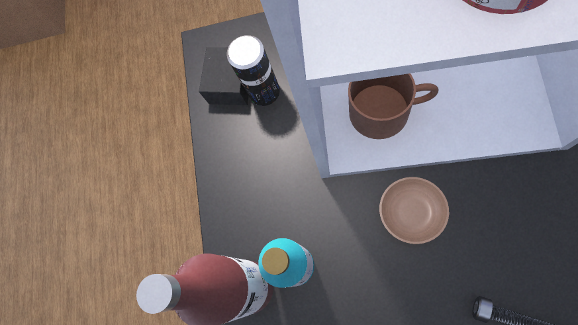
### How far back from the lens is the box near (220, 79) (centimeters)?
65.9 centimetres

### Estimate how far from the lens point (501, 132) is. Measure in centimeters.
60.3 centimetres

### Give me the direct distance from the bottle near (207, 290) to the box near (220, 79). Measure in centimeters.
37.1 centimetres

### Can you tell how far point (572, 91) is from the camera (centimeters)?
54.2 centimetres

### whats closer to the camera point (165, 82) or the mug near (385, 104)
The mug near (385, 104)

